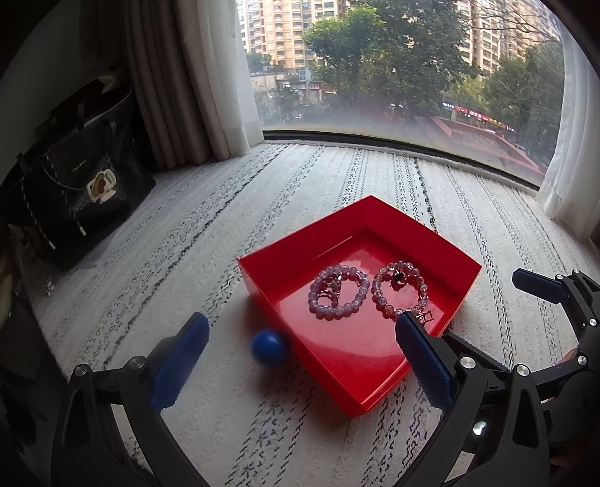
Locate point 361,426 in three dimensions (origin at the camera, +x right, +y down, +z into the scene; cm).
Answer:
(5.2, 14.9, 14.7)

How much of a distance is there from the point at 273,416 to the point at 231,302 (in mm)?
134

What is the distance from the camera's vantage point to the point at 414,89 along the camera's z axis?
44.6cm

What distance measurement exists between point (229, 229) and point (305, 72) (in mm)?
508

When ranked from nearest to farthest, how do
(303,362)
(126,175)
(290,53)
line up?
(303,362), (126,175), (290,53)

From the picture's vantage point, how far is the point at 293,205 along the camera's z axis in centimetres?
38.1

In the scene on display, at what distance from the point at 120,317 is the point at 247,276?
0.20 metres

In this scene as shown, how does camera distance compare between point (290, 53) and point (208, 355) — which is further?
point (290, 53)

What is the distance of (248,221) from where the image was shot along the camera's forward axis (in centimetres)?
35.6

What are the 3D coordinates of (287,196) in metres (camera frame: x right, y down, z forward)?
(-0.020, -0.096, 0.407)

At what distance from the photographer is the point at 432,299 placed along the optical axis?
0.761 feet

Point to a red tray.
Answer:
(338,390)

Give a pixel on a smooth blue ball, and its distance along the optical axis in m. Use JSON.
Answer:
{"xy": [269, 347], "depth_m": 0.162}

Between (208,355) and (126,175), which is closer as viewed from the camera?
(208,355)

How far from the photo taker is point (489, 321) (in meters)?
0.20

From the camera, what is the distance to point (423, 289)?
0.769 feet

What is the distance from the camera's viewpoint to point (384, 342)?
0.666ft

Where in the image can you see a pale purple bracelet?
(338,291)

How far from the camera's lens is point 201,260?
0.30 m

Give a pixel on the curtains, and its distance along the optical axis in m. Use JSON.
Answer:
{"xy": [210, 75], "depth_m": 0.417}

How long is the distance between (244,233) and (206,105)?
390 millimetres

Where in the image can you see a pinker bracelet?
(399, 290)
